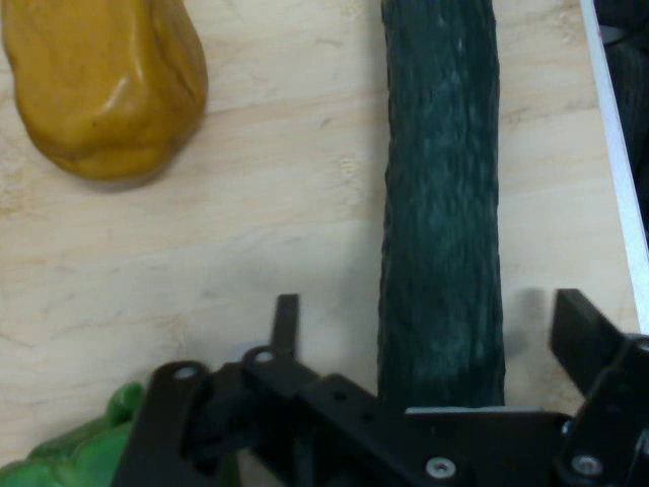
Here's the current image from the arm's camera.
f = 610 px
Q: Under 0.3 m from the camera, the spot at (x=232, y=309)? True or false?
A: True.
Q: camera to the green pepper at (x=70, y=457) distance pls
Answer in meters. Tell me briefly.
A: Estimated at 0.162 m.
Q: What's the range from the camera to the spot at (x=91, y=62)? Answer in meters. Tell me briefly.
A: Close to 0.187 m.
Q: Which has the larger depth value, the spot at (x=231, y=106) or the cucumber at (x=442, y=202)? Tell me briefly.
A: Probably the spot at (x=231, y=106).
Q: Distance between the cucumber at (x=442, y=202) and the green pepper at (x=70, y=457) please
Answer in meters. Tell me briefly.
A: About 0.121 m apart.
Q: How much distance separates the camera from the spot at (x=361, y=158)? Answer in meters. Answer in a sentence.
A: It's about 0.218 m away.
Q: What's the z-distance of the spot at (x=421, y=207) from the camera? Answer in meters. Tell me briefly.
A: Looks like 0.175 m.
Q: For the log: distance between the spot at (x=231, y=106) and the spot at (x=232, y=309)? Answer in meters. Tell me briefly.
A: Roughly 0.075 m in a straight line.
